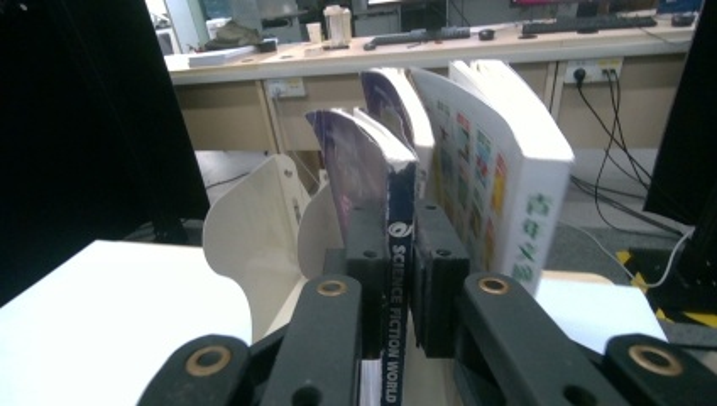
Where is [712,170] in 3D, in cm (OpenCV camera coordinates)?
(107.1, -10.3, 110.4)

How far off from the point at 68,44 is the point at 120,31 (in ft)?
0.583

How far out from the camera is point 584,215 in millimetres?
1597

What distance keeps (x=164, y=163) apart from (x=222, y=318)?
129.5cm

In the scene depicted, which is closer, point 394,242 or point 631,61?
point 394,242

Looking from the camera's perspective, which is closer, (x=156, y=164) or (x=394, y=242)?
(x=394, y=242)

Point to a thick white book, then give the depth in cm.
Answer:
(498, 170), 17.9 cm

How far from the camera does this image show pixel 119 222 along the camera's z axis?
61.84 inches

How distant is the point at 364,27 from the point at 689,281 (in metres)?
2.396

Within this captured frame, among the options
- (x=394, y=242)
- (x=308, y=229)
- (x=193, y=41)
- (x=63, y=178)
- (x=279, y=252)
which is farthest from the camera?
(x=193, y=41)

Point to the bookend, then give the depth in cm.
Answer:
(256,237), 38.2 cm

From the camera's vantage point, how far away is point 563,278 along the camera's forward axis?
1.436ft

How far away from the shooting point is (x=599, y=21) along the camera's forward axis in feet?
4.739

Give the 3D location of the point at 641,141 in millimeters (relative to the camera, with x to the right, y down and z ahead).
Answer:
(1065, -235, 1369)

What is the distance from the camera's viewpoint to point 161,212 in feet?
5.281

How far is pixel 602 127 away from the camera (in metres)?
1.386

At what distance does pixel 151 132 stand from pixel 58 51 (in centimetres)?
37.7

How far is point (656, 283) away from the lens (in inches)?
47.53

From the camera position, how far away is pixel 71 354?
0.418 meters
